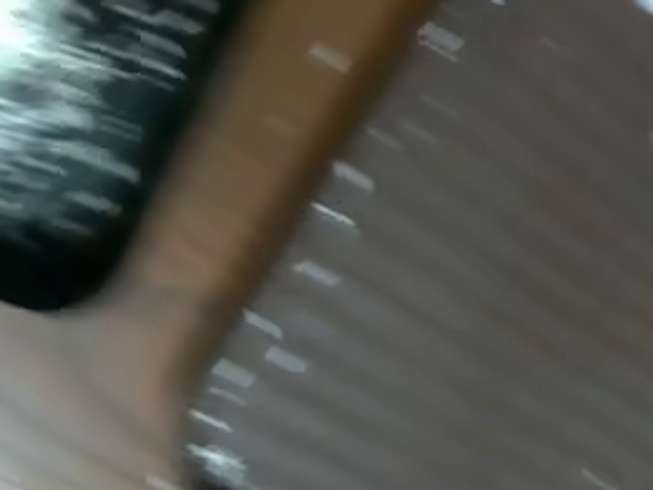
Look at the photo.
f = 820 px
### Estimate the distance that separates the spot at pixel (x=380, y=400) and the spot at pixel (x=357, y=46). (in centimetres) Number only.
14.8

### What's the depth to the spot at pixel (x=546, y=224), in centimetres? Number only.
36.2

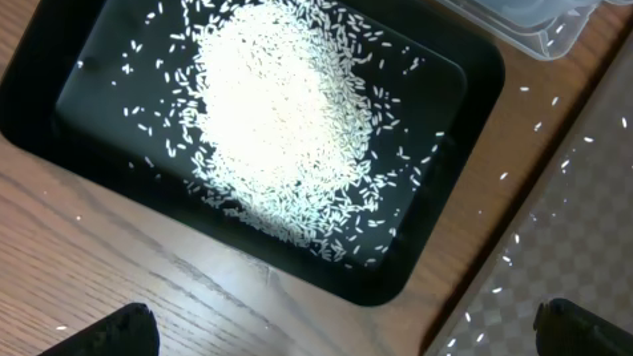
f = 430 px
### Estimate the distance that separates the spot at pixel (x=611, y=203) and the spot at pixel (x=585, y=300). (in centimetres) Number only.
7.5

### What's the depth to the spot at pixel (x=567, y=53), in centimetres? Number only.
30.1

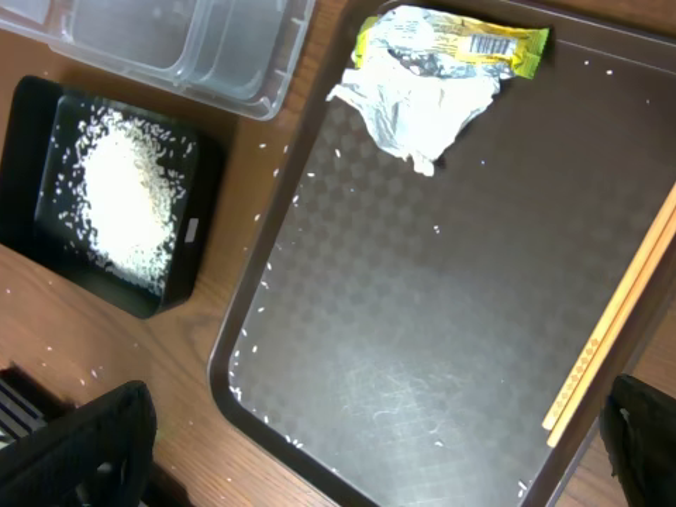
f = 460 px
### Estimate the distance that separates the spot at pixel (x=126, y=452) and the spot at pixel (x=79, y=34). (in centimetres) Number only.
56.5

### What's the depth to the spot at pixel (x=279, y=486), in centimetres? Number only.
41.9

